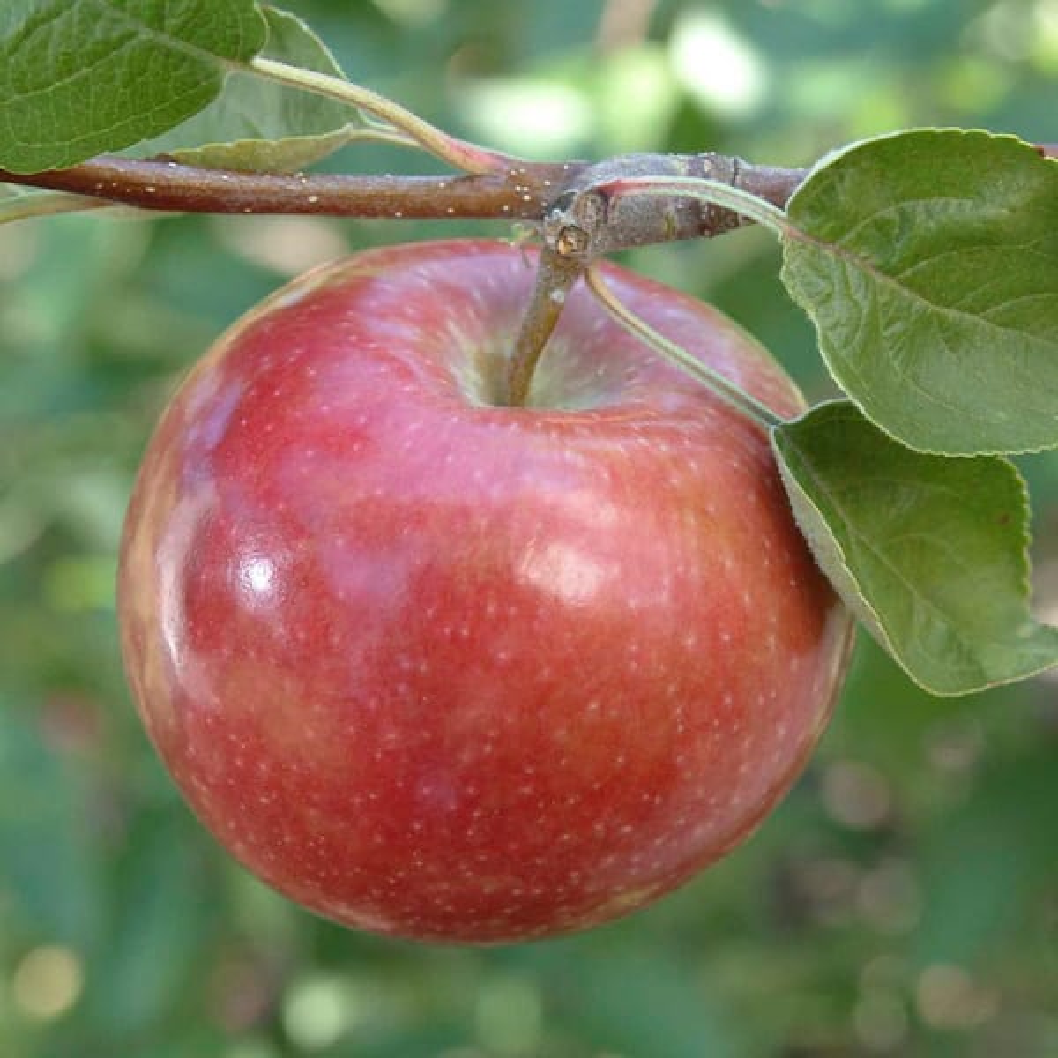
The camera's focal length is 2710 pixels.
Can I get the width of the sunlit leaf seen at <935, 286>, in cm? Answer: The sunlit leaf seen at <935, 286>: about 3.4 cm.
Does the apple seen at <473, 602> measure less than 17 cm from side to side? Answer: yes
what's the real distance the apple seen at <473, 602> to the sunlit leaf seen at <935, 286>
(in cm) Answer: Around 5.8 cm, point to point.
